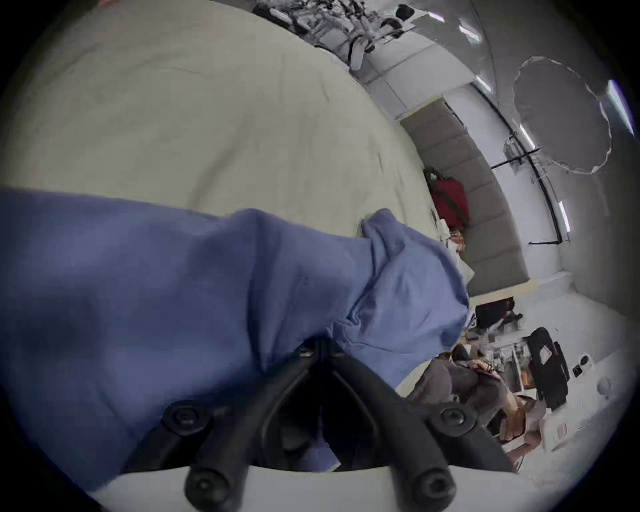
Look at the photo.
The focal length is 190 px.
Estimate the distance between the camera and the surface at (x=259, y=112). 4.6 inches
Depth to the surface at (x=336, y=156), please. 7.2 inches
Quick one: depth of the surface at (x=475, y=157)? 25.2 inches
